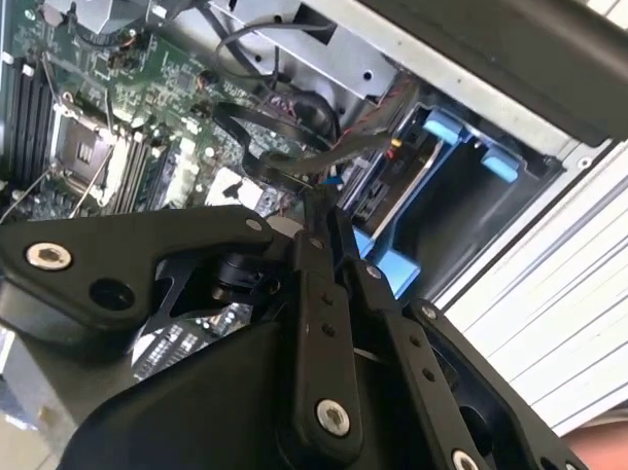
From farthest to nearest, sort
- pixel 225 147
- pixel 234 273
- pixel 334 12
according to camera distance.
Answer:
1. pixel 225 147
2. pixel 334 12
3. pixel 234 273

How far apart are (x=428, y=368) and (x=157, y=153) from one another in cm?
34.2

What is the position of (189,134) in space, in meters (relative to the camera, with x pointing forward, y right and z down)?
(0.370, -0.113, -0.092)

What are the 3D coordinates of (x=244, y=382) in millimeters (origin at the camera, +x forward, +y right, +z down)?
(72, -12, 26)

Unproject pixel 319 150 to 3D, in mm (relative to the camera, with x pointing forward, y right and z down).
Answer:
(335, 5, -69)

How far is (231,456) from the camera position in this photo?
6.0 cm

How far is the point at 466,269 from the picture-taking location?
207mm

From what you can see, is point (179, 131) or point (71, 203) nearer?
point (179, 131)

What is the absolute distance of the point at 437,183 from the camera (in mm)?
342

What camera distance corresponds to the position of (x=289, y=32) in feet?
0.765

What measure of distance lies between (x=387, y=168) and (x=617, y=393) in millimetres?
402

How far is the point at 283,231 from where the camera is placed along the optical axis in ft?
0.417

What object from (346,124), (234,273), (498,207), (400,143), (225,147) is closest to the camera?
(234,273)

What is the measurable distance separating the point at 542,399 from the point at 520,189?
0.345 metres

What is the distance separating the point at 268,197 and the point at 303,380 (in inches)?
12.47

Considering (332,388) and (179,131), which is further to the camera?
(179,131)

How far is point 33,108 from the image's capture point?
393 mm

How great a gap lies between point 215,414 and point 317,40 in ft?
0.717

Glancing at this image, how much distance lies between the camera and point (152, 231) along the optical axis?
0.088 metres

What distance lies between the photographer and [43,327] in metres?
0.064

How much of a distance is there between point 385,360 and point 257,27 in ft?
0.690

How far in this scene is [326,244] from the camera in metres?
0.127

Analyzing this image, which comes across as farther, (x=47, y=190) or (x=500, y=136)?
(x=47, y=190)
